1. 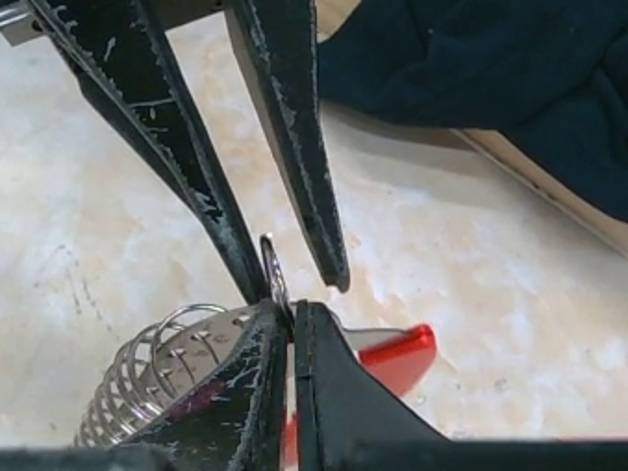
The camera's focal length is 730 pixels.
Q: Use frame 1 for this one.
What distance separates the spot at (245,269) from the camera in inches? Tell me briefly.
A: Maybe 5.9 inches.
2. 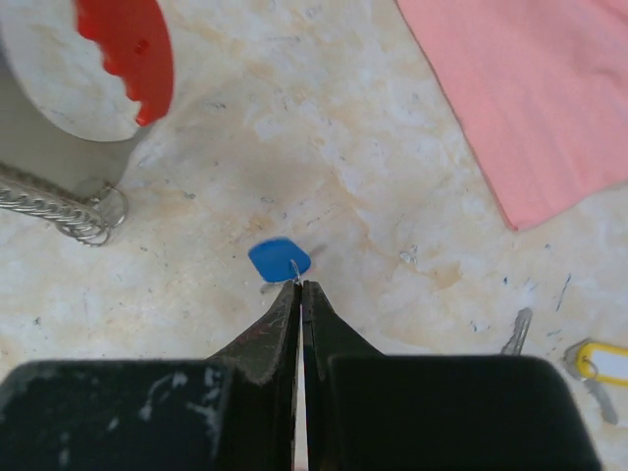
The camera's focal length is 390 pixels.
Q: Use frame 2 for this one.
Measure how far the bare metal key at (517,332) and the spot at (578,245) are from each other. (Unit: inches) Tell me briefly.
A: roughly 2.7 inches
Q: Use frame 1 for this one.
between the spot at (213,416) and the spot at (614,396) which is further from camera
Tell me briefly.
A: It would be the spot at (614,396).
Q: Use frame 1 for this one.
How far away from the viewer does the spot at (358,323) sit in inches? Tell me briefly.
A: Depth: 13.7 inches.
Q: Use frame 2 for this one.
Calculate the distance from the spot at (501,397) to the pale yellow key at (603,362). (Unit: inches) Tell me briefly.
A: Straight line: 10.2 inches.
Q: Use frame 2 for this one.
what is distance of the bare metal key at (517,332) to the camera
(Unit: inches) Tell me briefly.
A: Around 9.0 inches.
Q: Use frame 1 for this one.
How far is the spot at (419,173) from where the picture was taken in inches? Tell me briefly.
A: Estimated at 16.4 inches.
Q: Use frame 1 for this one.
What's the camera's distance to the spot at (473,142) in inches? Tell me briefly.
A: Roughly 17.2 inches from the viewpoint.
